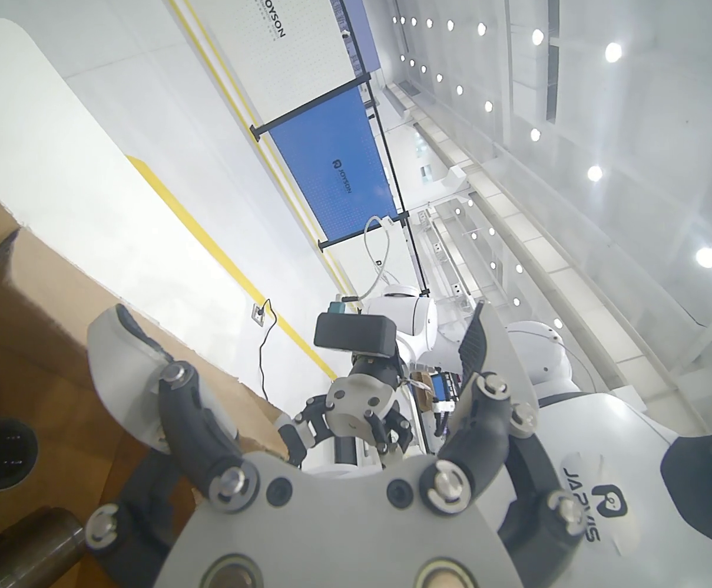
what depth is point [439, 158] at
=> 6.52 m
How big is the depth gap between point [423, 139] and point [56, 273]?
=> 6.34 m
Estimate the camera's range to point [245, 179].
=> 2.23 m
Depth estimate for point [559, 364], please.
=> 0.45 m
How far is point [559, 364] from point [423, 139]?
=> 7.19 m
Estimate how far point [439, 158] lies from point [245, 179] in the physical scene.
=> 5.58 m
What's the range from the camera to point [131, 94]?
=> 1.30 m
